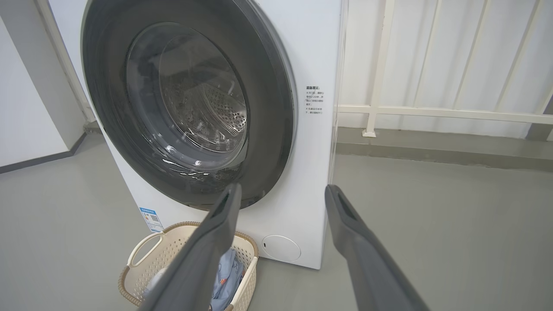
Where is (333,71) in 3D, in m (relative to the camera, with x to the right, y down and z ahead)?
(0.086, -0.127, 0.315)

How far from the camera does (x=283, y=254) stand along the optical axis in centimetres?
55.2

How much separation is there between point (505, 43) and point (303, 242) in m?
1.137

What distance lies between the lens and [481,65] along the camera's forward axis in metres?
0.863

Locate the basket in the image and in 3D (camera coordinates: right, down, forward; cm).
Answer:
[138, 268], at (-32.0, 25.7, 48.3)

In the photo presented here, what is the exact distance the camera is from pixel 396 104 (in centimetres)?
103.6

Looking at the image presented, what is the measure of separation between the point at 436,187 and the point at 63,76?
2237 mm

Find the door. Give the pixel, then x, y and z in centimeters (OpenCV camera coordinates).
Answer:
(276, 108), at (0.1, -7.2, 31.8)

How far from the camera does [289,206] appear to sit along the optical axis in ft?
1.531

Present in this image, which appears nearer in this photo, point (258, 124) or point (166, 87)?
point (258, 124)

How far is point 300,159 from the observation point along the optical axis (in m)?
0.402

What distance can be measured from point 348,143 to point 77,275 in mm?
1140

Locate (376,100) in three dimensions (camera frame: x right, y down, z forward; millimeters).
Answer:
(483, -268, 1006)

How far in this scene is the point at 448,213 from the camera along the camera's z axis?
72.3 centimetres

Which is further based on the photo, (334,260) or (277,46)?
(334,260)

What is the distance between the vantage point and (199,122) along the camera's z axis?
48.3 cm

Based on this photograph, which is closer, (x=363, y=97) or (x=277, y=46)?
(x=277, y=46)

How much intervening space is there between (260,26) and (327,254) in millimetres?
585

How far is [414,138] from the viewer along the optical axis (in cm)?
109.5
